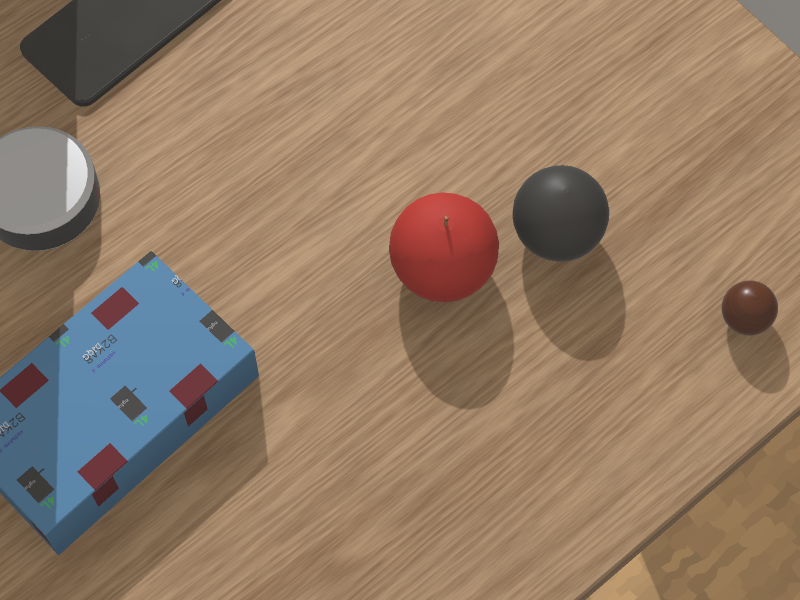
What distance separates the box at (113, 398) from the camera in centimetres?
Answer:
About 103.4 cm
What distance separates the can at (45, 188) from the camera in centimetres?
Answer:
About 111.0 cm
At what distance from the camera does the ball at (560, 213) appear in centimetres?
Answer:
About 107.6 cm
If I'm looking through this camera, how far away is point (630, 405) in centimetres?
Answer:
About 108.7 cm
